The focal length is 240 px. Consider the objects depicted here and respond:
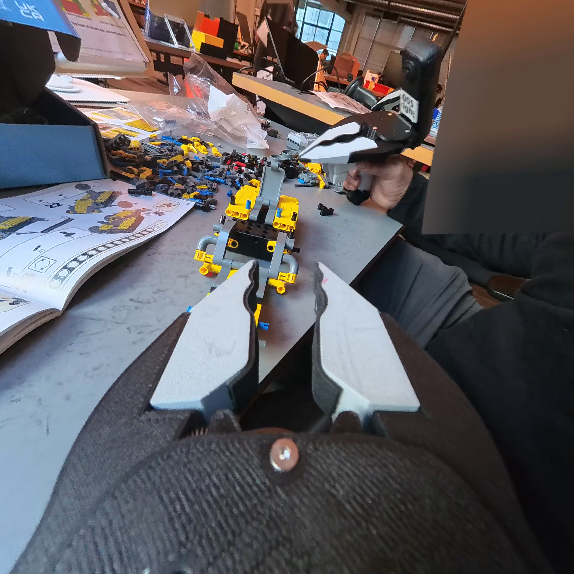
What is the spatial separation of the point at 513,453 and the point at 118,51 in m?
0.796

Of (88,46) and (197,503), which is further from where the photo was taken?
(88,46)

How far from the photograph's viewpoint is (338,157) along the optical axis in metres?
0.316

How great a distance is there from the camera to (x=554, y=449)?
0.488 feet

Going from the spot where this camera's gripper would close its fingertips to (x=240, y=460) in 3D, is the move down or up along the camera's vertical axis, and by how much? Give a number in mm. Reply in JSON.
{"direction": "down", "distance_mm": 50}

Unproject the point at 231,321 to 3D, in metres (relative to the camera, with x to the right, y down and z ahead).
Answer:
(-0.020, 0.013, 0.089)

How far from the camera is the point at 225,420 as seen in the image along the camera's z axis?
59mm

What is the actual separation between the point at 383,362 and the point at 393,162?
0.363m

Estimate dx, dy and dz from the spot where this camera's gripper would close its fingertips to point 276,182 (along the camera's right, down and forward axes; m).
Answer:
(-0.011, -0.097, 0.106)

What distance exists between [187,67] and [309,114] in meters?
0.369

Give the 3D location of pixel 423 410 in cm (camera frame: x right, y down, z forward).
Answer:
(3.5, 3.2, 6.2)

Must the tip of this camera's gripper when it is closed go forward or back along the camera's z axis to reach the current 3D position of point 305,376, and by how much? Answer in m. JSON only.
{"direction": "forward", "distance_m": 0.031}

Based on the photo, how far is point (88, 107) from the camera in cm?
45.4

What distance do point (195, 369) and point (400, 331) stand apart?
6.9 cm

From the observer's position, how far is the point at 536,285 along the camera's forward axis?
9.60 inches

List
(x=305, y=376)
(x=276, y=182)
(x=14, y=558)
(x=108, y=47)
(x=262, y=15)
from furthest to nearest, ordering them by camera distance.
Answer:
(x=262, y=15), (x=108, y=47), (x=276, y=182), (x=305, y=376), (x=14, y=558)

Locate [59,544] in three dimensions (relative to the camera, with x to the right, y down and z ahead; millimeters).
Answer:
(-40, 45, 42)

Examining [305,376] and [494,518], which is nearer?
[494,518]

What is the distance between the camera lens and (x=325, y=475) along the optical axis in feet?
0.154

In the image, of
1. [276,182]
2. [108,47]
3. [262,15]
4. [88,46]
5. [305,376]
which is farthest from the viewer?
[262,15]

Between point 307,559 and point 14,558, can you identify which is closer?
point 307,559

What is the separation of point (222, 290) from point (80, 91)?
2.253 ft

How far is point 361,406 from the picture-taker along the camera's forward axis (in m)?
0.063

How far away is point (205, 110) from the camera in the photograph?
0.498 metres

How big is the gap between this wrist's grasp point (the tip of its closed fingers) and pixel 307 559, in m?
0.128

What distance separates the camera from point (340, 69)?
139.50 inches

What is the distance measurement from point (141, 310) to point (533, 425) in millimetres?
281
